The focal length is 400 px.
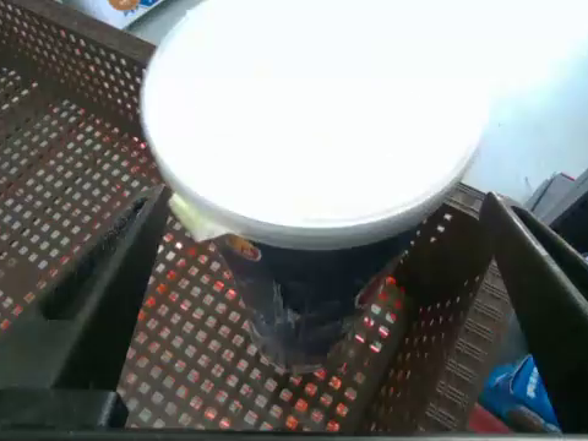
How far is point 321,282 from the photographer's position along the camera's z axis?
0.305 feet

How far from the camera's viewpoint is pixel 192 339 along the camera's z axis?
0.275 m

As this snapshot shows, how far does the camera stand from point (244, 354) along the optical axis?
27.0 cm

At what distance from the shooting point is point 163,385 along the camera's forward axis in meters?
0.261

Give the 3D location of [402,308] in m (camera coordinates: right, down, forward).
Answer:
(0.076, 0.062, 0.281)

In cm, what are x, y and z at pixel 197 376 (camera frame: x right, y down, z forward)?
(-6.4, 10.4, 26.4)

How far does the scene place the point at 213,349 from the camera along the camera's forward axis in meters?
0.272

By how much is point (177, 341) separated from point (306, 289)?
0.679ft

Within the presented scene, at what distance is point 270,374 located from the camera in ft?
0.865

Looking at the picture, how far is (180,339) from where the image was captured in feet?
0.900

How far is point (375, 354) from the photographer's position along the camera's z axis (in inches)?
10.58

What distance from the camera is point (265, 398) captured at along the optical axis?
0.256 meters

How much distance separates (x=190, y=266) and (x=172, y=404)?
0.310 ft

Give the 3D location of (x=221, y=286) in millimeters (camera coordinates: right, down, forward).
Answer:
(-53, 48, 291)
